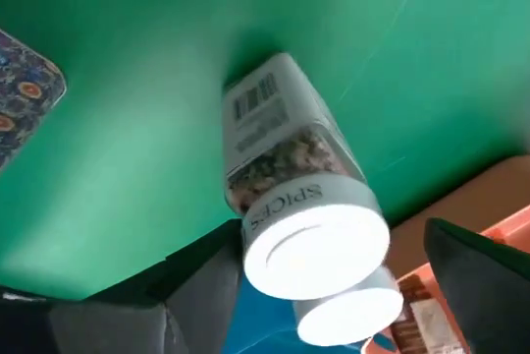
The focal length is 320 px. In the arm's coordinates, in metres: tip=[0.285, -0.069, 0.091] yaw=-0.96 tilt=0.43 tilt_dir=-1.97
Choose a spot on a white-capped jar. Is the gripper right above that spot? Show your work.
White-capped jar: at (299, 195)
Where the gripper would land: (340, 233)
Gap right in the picture ≈ -0.014 m
Gap up in the picture ≈ 0.025 m
Picture right, in the arm's axes = (cos(yaw), sin(yaw)) = (cos(-0.96), sin(-0.96)) = (0.574, -0.819)
Picture up, in the arm's axes = (-sin(yaw), cos(yaw)) = (0.819, 0.574)
Move = gap right × picture right + gap up × picture up = -0.014 × (0.574, -0.819) + 0.025 × (0.819, 0.574) = (0.012, 0.026) m
New position = tip + move = (0.285, -0.069) + (0.012, 0.026) = (0.297, -0.043) m
Distance to move = √(0.012² + 0.026²) = 0.029 m
Lined up (within 0.02 m)? 0.029 ≥ 0.02, so no
